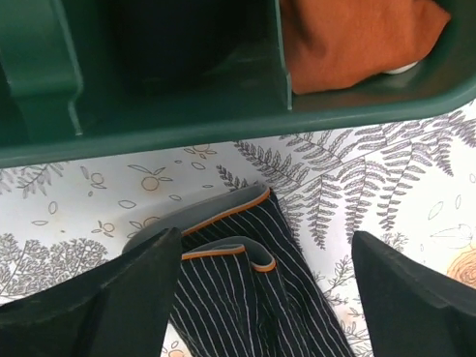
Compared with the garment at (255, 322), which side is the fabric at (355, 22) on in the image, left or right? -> right
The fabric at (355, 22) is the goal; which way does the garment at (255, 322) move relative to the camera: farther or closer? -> closer
